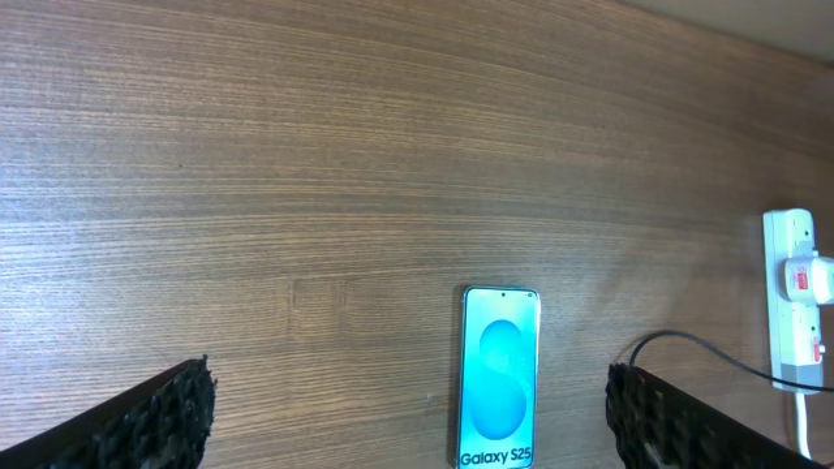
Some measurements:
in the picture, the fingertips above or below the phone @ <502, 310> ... below
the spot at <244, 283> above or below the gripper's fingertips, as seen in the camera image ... above
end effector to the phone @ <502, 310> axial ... 21 centimetres
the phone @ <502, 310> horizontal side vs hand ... right
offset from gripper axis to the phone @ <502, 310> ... right: 7 centimetres; down: 13 centimetres
